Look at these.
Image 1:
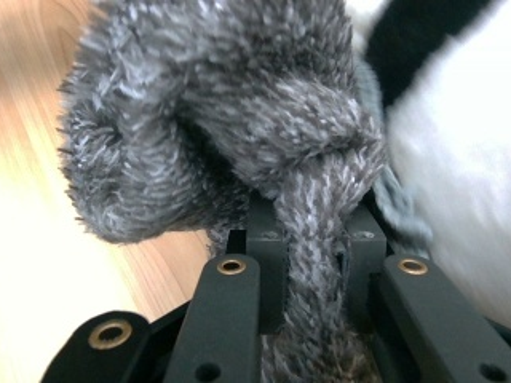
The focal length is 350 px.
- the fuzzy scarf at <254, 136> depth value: 8 cm.
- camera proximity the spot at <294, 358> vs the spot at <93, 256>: The spot at <294, 358>.
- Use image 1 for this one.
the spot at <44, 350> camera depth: 16 cm.
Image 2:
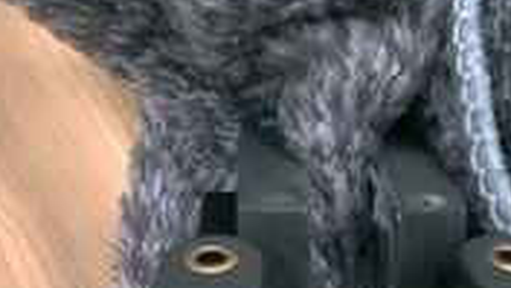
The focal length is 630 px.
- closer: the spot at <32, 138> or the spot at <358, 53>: The spot at <358, 53>.
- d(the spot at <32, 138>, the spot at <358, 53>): 15 cm.
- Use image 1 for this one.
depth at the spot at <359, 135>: 8 cm.
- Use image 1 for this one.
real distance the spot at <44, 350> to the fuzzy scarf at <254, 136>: 16 cm.
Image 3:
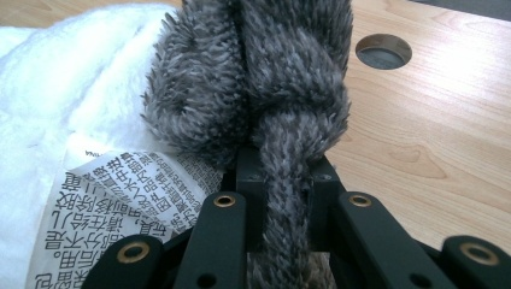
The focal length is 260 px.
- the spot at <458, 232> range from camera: 16 cm.
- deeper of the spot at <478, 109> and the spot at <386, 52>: The spot at <386, 52>.
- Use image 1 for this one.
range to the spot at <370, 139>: 8 cm.
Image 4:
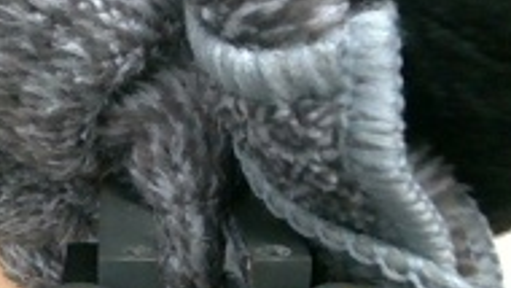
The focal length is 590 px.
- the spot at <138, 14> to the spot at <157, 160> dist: 2 cm.
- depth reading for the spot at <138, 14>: 8 cm.
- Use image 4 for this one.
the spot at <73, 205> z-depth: 10 cm.
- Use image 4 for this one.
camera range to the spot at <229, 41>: 8 cm.
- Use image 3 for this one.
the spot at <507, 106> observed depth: 20 cm.
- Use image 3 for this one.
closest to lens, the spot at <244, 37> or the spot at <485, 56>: The spot at <244, 37>.
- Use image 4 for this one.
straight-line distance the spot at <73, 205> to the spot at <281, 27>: 5 cm.
